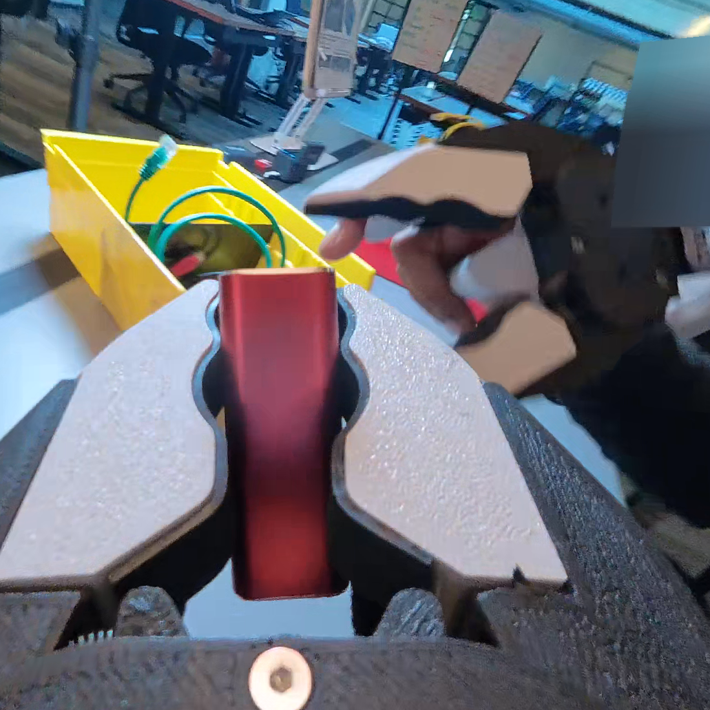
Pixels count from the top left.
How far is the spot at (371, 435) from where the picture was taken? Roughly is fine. 3 in
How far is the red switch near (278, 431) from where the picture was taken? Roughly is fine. 4 in
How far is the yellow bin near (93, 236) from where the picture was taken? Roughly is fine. 17 in
